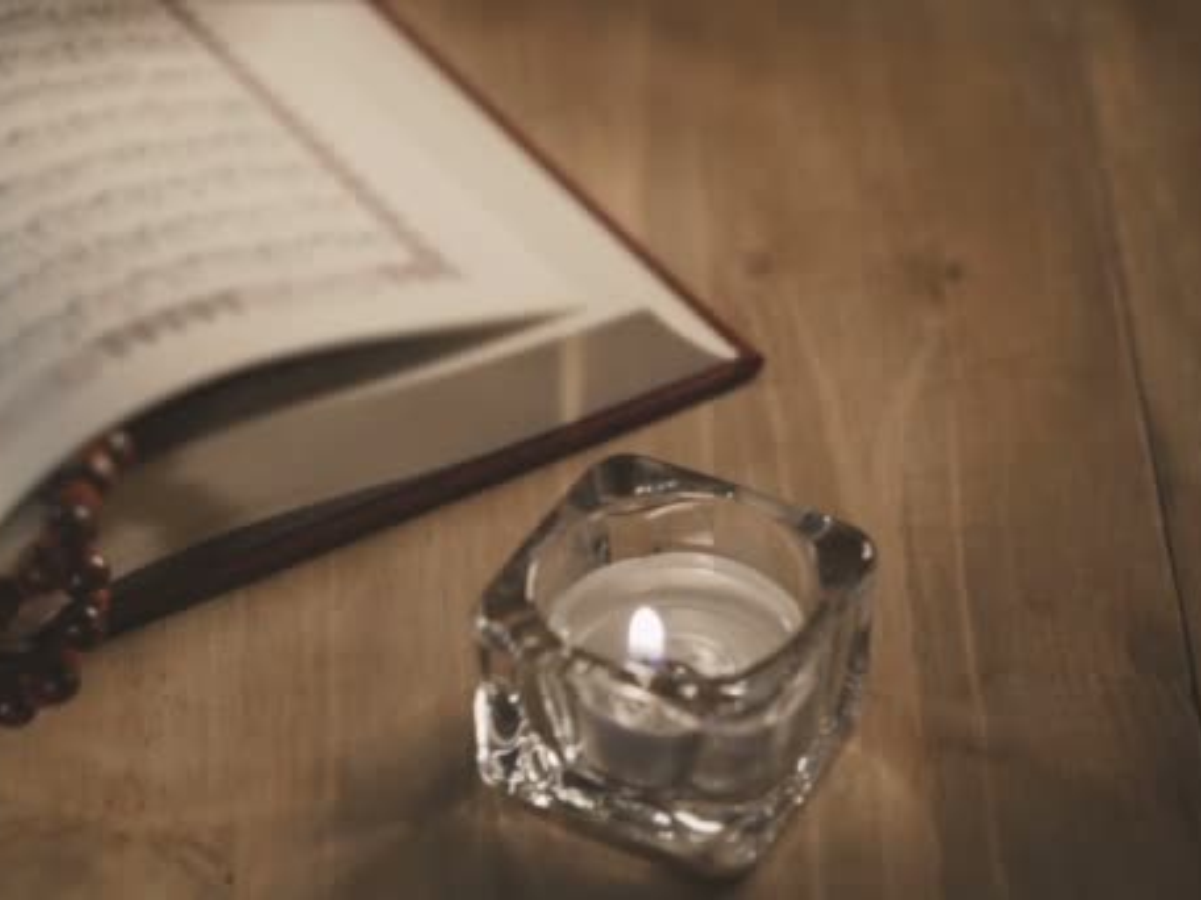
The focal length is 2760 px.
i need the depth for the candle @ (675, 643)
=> I'd estimate 41.3 cm.
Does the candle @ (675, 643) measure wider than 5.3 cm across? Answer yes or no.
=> No
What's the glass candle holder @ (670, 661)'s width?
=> 5.6 cm or so.
